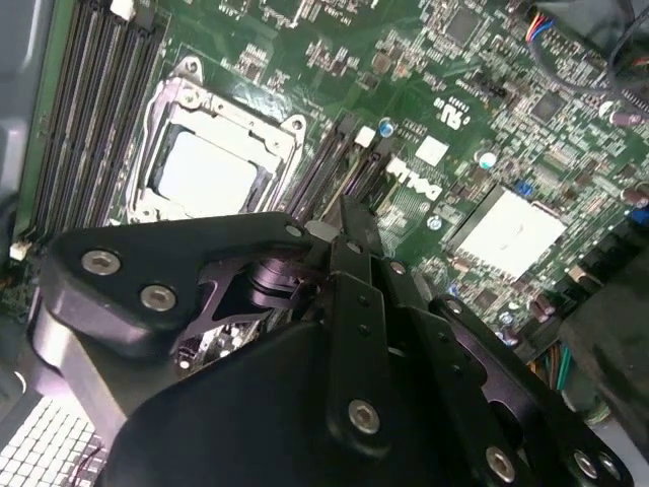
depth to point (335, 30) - 18cm
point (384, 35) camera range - 18cm
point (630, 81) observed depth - 19cm
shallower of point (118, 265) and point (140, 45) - Point (118, 265)
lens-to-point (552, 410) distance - 9cm
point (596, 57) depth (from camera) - 18cm
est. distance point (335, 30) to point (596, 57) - 12cm
